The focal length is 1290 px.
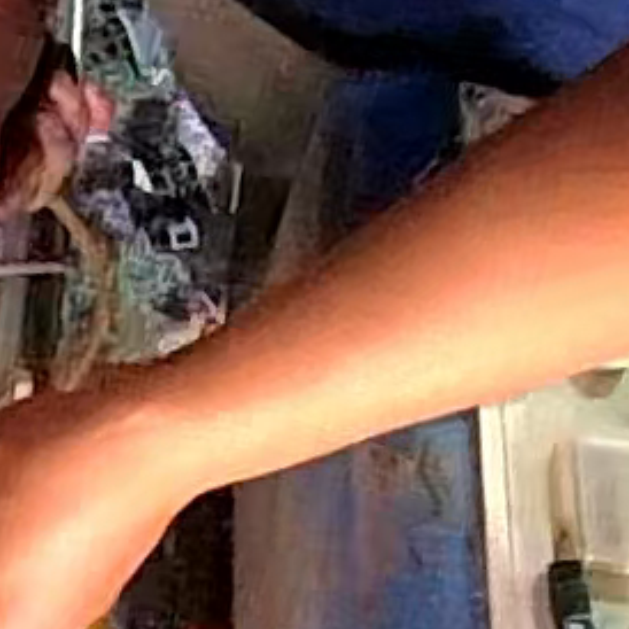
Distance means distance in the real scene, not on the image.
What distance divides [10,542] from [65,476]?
2.9 centimetres

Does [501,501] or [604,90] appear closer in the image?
[604,90]

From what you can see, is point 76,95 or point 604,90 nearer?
point 604,90

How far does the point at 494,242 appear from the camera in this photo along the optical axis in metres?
0.373

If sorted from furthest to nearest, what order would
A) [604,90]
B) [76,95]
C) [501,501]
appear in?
[76,95]
[501,501]
[604,90]

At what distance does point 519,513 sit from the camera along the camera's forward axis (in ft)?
1.542

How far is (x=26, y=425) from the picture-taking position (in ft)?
1.393

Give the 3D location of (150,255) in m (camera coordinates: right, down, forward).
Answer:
(-0.185, -0.066, 1.514)

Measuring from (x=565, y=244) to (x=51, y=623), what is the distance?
0.717 feet

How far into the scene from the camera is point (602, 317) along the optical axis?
364 mm

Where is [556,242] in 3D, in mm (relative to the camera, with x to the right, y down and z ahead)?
(69, -21, 362)

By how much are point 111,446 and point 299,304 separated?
0.075 metres

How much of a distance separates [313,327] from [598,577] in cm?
15.2

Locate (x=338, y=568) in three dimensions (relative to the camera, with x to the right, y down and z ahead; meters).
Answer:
(0.009, 0.093, 0.469)

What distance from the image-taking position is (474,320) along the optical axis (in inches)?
14.83

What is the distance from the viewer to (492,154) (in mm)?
394

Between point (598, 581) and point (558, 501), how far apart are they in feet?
0.110

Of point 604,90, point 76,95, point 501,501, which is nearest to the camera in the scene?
point 604,90

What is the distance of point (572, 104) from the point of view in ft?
1.258

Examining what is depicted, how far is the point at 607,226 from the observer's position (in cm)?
35.3

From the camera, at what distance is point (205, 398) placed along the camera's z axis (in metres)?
0.409

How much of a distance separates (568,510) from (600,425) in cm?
4.6
